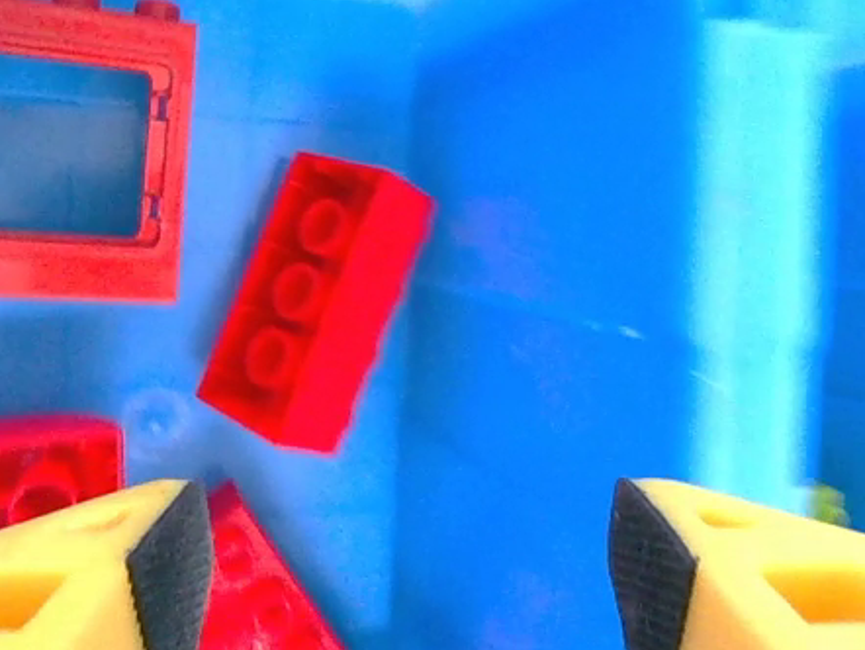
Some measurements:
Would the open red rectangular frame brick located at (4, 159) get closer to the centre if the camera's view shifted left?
yes
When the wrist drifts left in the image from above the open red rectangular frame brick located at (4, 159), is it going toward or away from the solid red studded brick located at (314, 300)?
away from
